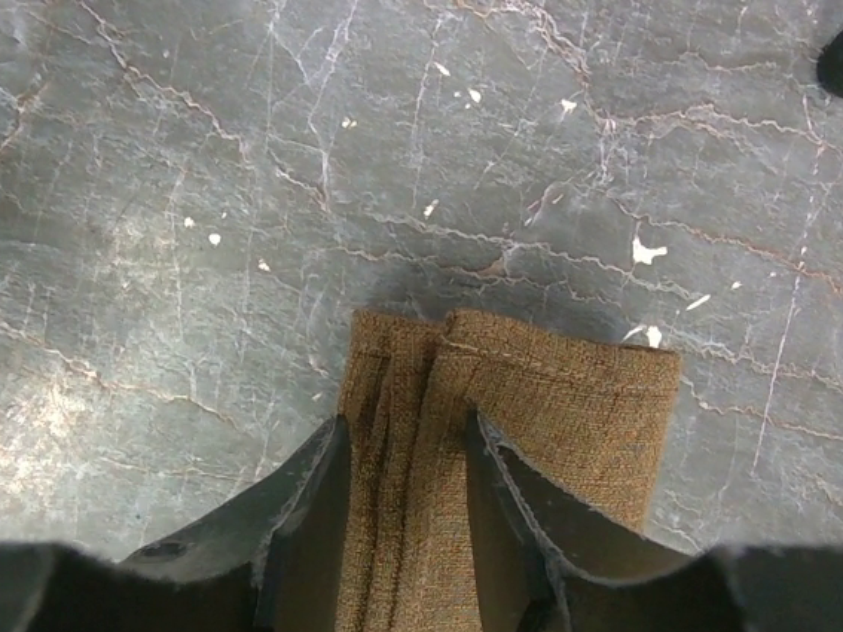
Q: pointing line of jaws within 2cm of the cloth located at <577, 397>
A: nope
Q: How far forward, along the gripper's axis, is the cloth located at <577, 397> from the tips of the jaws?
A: About 1.0cm.
